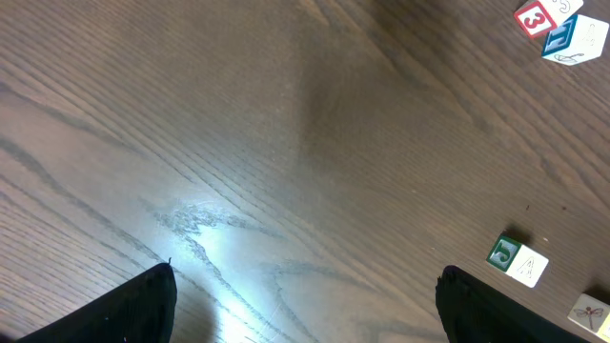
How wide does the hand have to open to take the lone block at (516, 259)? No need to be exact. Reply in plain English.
The breadth of the lone block at (516, 259) is about 0.03 metres.

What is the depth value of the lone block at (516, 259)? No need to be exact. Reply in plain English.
The depth at the lone block at (516, 259) is 0.27 metres.

